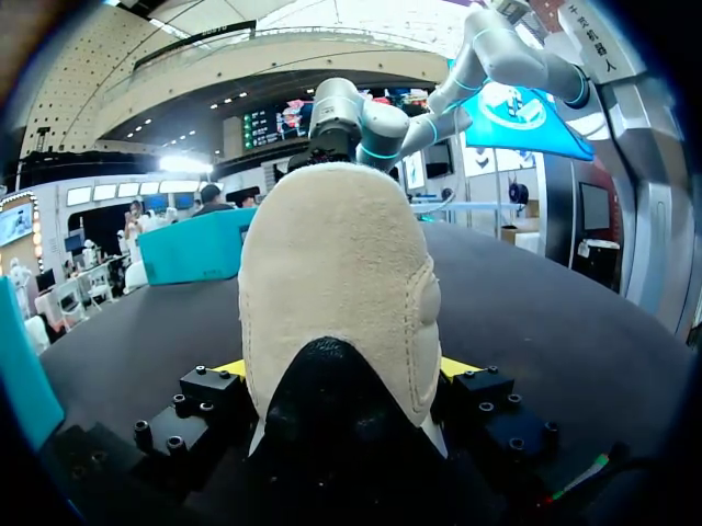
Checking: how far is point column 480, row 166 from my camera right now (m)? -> It's roughly 3.64 meters from the lens.
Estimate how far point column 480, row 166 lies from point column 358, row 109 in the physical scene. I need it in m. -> That's roughly 4.45 meters.
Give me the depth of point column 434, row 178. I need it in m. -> It's about 5.32 meters away.
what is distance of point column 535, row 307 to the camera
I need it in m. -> Roughly 0.19 meters from the viewpoint.
